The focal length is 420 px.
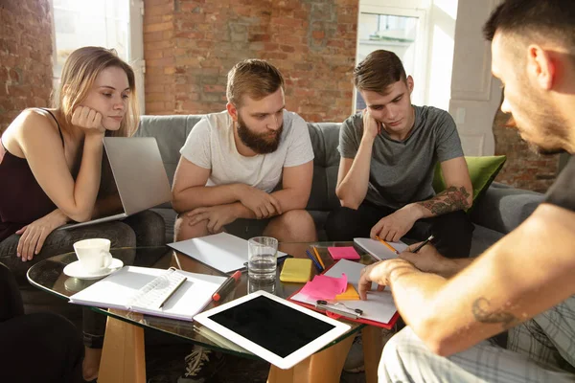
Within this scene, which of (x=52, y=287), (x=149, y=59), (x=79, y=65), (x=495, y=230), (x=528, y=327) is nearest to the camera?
(x=528, y=327)

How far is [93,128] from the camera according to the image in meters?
1.52

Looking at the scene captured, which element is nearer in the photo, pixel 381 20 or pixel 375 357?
pixel 375 357

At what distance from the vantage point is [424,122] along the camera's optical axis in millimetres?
1866

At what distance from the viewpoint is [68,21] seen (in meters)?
3.28

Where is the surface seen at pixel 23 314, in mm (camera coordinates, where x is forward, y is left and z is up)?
(1005, 632, -295)

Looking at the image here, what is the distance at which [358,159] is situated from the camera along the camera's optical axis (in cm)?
182

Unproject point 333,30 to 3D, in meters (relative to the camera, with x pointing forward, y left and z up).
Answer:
(3.94, -0.43, 1.52)

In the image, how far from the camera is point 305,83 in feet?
13.0

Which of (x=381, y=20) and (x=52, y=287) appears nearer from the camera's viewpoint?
(x=52, y=287)

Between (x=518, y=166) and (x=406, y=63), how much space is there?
1.57 metres

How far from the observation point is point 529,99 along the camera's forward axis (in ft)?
2.09

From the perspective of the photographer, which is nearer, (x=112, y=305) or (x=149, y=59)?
(x=112, y=305)

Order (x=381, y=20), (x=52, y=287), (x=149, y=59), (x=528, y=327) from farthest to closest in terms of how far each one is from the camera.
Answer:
1. (x=381, y=20)
2. (x=149, y=59)
3. (x=52, y=287)
4. (x=528, y=327)

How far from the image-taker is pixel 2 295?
972mm

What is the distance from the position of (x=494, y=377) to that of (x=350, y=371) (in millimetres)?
885

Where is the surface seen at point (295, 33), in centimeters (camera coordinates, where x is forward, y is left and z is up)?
(386, -7, 145)

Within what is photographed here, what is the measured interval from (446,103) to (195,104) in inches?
90.2

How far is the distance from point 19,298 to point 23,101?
2.11m

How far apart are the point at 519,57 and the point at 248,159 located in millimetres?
1318

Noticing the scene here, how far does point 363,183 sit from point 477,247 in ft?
2.01

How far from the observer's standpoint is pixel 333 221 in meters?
1.83

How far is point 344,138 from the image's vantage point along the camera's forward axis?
1941 millimetres
